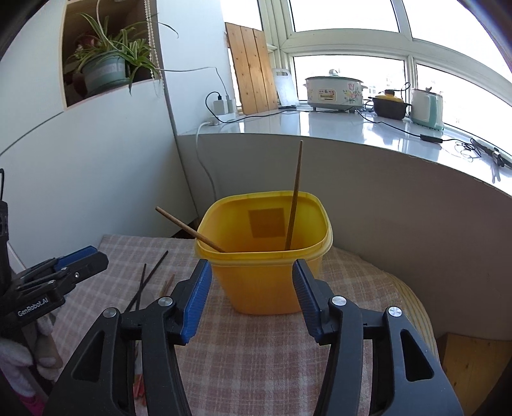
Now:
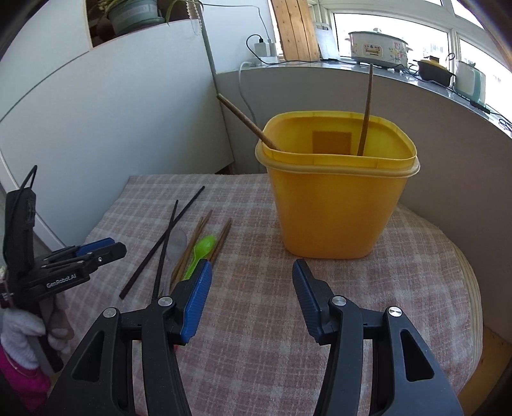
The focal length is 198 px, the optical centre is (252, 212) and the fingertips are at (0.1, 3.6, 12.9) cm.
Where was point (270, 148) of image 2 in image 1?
[202, 244]
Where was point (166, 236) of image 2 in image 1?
[138, 297]
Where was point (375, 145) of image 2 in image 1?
[306, 217]
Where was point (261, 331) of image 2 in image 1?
[217, 372]
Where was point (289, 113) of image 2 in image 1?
[226, 198]
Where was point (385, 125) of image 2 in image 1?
[311, 200]
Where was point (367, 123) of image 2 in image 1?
[296, 199]
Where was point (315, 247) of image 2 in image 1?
[257, 307]
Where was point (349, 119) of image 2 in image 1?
[280, 197]
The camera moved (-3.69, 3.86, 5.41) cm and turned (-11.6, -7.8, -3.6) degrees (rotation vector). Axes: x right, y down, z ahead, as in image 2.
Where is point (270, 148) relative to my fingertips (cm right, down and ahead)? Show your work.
Match in image 1: (202, 244)
Lens distortion: too large to triangulate
Estimated depth ~ 14.7 cm
Right of the camera ~ 1.4 cm
Down from the camera ~ -5.0 cm
Offset = (right, down, depth) - fingertips = (1.4, -5.0, 14.7) - (0.1, 3.6, 12.9) = (1.3, -8.6, 1.8) cm
If I closed now, would that point be between the fingertips? no
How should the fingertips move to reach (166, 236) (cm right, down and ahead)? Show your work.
Match in image 1: (138, 297)
Lens distortion: too large to triangulate
Estimated depth ~ 28.0 cm
Right of the camera ~ -13.1 cm
Down from the camera ~ 3.6 cm
Offset = (right, down, depth) - fingertips = (-13.1, 3.6, 28.0) - (0.1, 3.6, 12.9) = (-13.2, 0.0, 15.1) cm
If I closed now, would that point be between the fingertips? no
